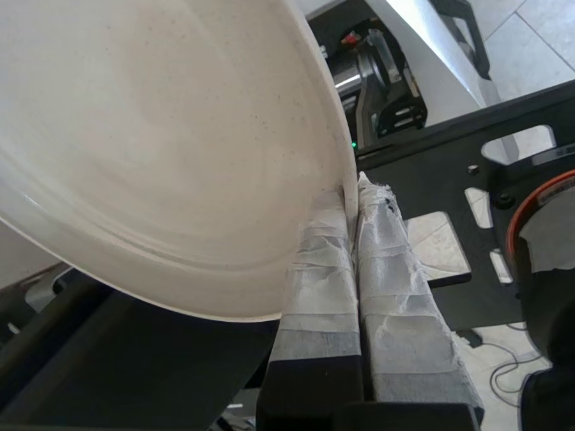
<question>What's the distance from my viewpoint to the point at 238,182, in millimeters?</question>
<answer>205 millimeters from the camera.</answer>
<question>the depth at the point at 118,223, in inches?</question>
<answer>I'd estimate 9.8 inches.</answer>
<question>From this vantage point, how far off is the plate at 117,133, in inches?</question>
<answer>8.7 inches or so.</answer>
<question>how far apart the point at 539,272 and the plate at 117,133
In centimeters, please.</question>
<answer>22.3 centimeters or so.</answer>
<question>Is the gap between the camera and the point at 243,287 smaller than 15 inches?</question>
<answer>Yes</answer>
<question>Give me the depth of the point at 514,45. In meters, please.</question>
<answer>0.915 meters, roughly.</answer>
